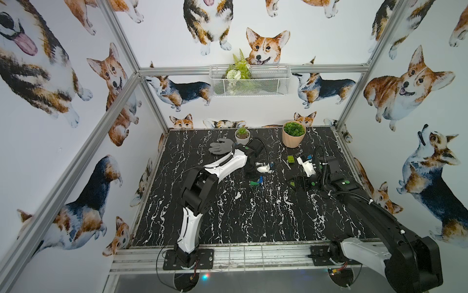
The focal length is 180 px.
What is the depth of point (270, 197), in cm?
93.0
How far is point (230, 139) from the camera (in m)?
1.166
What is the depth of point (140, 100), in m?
0.977
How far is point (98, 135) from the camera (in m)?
0.648
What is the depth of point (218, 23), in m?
0.807
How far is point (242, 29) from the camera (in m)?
0.832
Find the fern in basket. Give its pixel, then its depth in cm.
(239, 74), 83.4 cm
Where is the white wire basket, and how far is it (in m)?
(266, 79), 0.859 m
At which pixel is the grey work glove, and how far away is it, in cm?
(220, 148), 109.7 cm
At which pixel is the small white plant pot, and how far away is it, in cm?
(242, 135), 109.5 cm
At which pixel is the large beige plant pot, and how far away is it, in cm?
(294, 132), 106.7 cm
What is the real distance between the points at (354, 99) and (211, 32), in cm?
87.6
